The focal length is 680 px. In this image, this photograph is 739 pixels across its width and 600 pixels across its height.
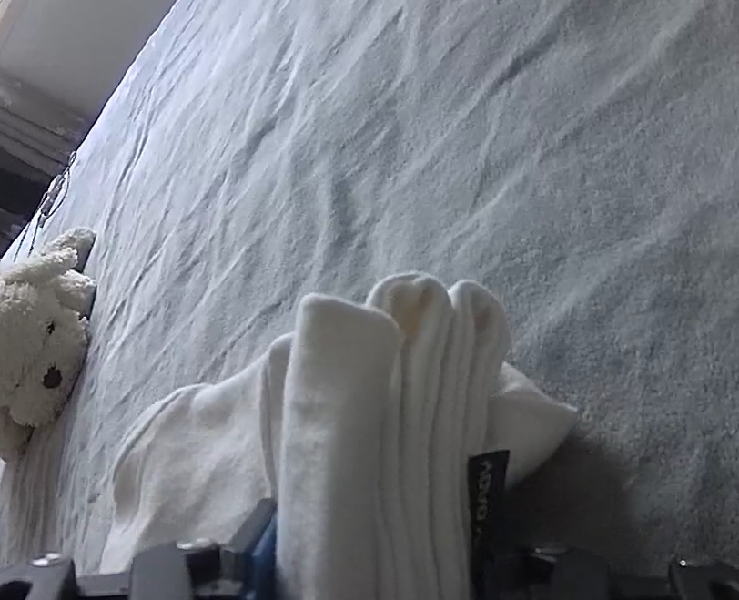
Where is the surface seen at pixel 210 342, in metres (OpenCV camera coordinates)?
(-0.086, 0.023, 0.361)

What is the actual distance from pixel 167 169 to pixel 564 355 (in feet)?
1.742

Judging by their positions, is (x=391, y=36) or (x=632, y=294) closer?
(x=632, y=294)

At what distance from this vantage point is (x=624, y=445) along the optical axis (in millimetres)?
145

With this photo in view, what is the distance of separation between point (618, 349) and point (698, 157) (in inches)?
2.26

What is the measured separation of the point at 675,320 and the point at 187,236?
387 millimetres

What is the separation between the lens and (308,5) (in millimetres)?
507

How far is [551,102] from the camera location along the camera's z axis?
22.2cm

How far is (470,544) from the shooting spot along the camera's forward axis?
0.114 m

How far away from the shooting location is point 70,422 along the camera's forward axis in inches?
20.99

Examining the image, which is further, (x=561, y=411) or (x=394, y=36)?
(x=394, y=36)

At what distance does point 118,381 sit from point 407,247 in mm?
294

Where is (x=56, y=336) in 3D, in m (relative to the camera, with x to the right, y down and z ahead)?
(-0.287, 0.030, 0.577)

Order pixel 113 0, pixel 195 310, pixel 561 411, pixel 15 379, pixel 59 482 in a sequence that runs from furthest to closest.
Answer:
pixel 113 0
pixel 15 379
pixel 59 482
pixel 195 310
pixel 561 411

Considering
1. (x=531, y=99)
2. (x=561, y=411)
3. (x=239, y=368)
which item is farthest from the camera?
(x=239, y=368)

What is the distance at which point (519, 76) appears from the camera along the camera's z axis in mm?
242

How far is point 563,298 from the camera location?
17.9 cm

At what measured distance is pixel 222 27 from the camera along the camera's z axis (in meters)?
0.762

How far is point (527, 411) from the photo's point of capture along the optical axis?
0.143 metres

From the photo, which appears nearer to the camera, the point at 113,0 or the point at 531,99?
the point at 531,99

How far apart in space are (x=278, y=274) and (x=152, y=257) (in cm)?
23.4

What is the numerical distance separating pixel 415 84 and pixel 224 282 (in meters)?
0.156

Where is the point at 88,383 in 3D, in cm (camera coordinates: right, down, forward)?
(-24.0, 6.9, 54.2)
